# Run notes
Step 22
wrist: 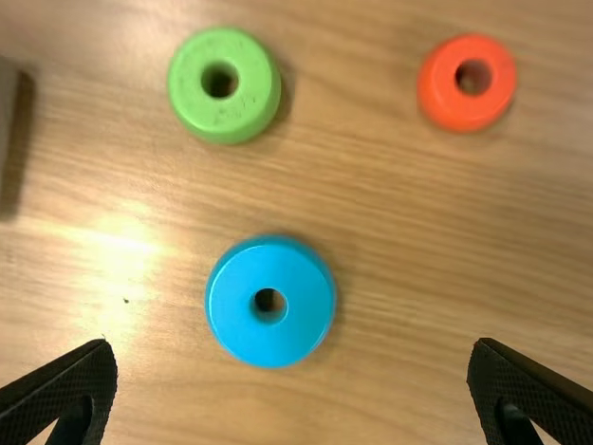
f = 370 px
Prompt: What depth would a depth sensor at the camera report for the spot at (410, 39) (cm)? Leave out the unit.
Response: 18.5

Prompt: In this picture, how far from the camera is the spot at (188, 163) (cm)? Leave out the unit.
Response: 18.7

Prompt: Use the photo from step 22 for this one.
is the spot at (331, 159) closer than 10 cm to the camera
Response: No

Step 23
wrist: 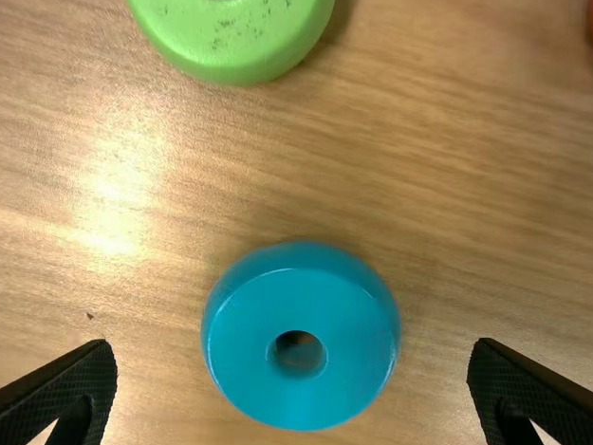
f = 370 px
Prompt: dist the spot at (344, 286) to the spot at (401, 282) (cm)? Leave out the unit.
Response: 3.0

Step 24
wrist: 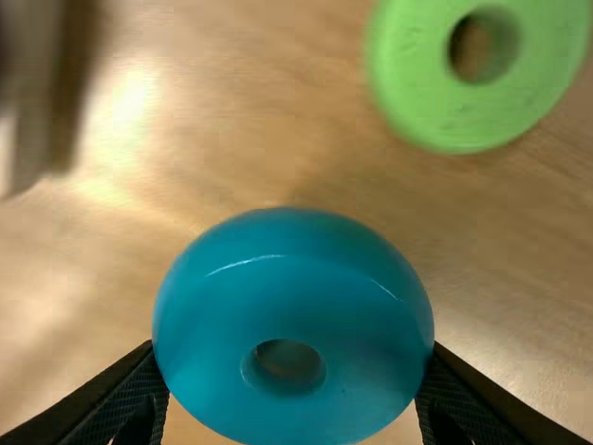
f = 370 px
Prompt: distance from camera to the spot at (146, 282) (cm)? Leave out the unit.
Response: 13.9

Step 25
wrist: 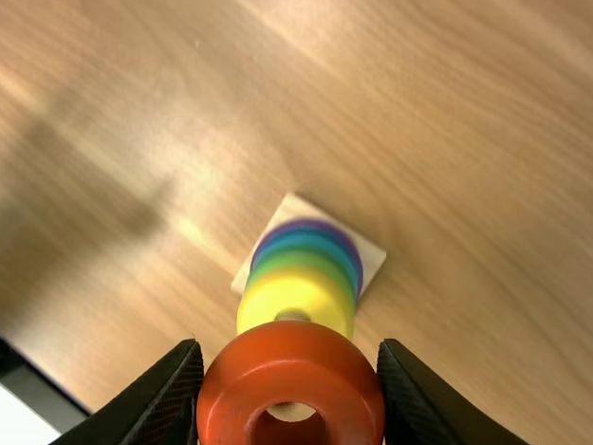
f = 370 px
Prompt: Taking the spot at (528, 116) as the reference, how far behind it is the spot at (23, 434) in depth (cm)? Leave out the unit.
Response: 5.3

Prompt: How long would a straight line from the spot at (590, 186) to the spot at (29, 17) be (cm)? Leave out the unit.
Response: 44.6

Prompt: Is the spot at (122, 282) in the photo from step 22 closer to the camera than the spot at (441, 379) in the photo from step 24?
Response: No

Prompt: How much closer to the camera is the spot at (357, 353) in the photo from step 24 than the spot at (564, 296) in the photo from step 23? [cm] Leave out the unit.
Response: 4.7

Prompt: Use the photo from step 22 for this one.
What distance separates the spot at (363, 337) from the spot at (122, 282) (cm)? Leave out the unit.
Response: 12.7

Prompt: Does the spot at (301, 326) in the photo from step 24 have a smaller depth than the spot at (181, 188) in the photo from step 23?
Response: Yes

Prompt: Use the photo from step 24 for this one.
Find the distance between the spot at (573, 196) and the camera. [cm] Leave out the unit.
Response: 11.9

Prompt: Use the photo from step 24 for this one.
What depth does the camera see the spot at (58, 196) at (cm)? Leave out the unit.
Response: 12.6

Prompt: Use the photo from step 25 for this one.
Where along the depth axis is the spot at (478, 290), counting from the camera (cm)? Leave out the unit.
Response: 28.0

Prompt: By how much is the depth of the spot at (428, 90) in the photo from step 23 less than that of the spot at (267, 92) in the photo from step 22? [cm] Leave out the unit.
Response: 5.9

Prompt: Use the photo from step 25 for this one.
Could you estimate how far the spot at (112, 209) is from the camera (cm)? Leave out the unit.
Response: 29.4

